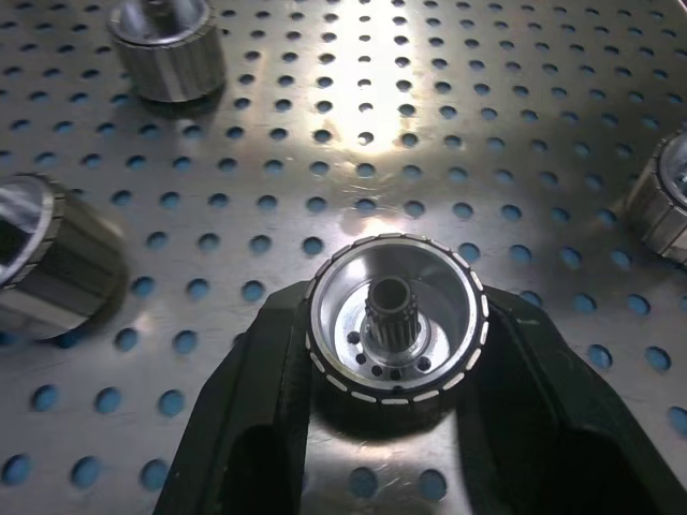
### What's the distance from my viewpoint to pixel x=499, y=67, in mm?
Around 164 millimeters.

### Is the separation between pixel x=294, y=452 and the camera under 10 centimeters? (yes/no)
yes

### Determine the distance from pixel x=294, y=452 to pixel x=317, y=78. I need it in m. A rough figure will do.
Somewhere around 0.13 meters.

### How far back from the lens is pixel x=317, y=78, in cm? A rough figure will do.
16 centimeters.

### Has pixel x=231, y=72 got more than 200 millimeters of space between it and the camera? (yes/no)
no

